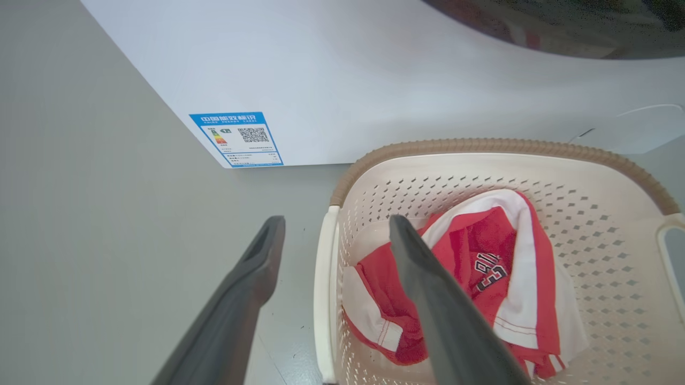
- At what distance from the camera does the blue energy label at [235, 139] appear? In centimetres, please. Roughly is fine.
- Maybe 29 cm.
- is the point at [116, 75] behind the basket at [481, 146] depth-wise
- Yes
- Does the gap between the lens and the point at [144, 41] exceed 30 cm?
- No
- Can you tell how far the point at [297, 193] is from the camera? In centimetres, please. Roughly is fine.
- 35 cm, roughly.
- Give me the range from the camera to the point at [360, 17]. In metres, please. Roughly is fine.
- I'd estimate 0.15 m.
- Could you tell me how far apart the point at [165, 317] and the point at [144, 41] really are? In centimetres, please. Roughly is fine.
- Somewhere around 29 cm.
